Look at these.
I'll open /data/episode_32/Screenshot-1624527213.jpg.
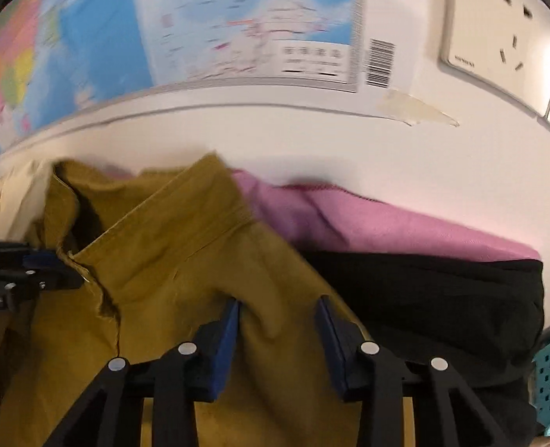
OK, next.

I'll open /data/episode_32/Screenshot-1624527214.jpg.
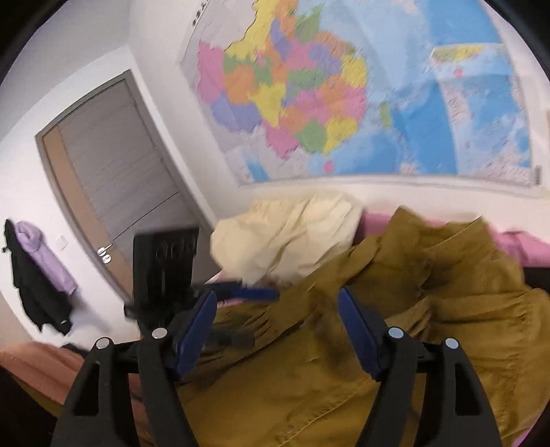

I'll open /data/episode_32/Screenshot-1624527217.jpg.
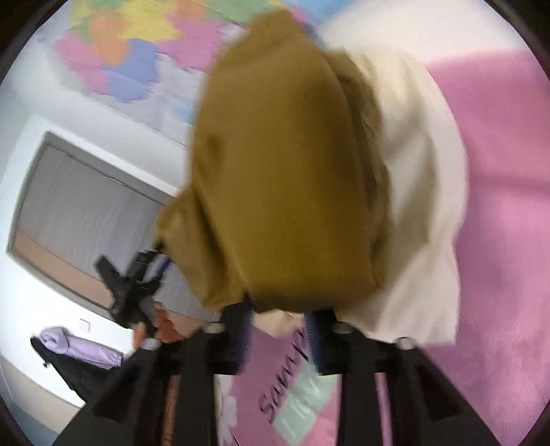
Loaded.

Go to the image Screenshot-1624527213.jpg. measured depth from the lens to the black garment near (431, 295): 13 cm
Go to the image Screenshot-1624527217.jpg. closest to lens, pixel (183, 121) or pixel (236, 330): pixel (236, 330)
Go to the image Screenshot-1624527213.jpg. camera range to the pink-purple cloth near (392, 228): 15 cm
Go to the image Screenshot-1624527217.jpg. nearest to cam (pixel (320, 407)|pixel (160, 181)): pixel (320, 407)
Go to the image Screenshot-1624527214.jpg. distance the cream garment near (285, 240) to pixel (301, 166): 21 cm
